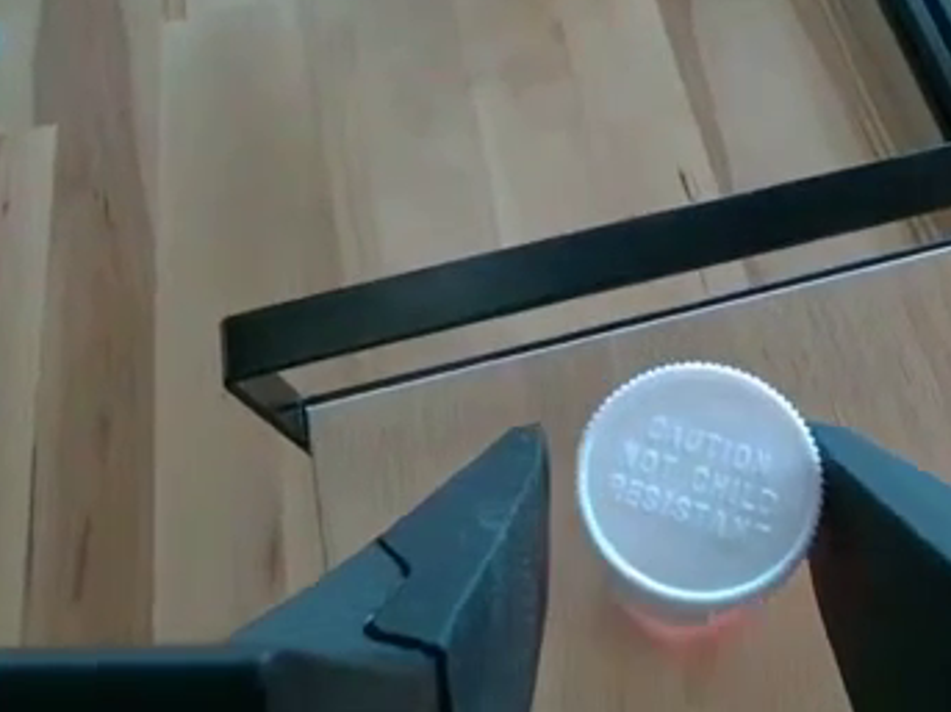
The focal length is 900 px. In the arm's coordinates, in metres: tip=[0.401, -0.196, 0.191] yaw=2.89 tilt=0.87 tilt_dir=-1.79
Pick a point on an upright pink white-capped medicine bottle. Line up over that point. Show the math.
Upright pink white-capped medicine bottle: at (697, 502)
Going straight down, the gripper lands at: (689, 458)
Gap right in the image ≈ -0.001 m
Gap up in the image ≈ -0.009 m
Image right, in the arm's axes = (cos(yaw), sin(yaw)) = (cos(2.89), sin(2.89)) = (-0.969, 0.249)
Image up, in the arm's axes = (-sin(yaw), cos(yaw)) = (-0.249, -0.969)
Move = gap right · image right + gap up · image up = -0.001 · (-0.969, 0.249) + (-0.009) · (-0.249, -0.969) = (0.003, 0.008) m
New position = tip + move = (0.401, -0.196) + (0.003, 0.008) = (0.404, -0.188) m
Length of the move = √(0.003² + 0.008²) = 0.009 m
Already lined up (within 0.02 m)? 0.009 < 0.02, so yes
